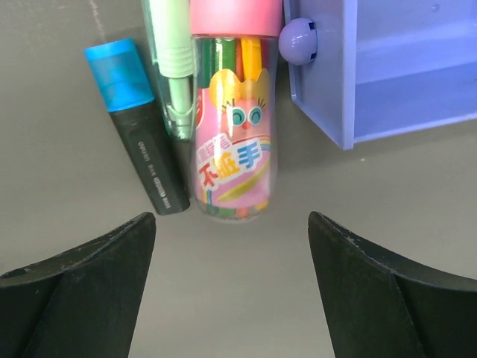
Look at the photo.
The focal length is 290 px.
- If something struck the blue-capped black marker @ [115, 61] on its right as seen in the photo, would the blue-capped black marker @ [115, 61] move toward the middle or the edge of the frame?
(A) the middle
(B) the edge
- (B)
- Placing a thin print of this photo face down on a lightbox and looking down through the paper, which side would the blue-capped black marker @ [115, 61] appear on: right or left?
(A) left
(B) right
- (B)
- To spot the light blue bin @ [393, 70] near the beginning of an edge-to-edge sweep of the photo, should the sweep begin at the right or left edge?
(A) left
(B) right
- (B)
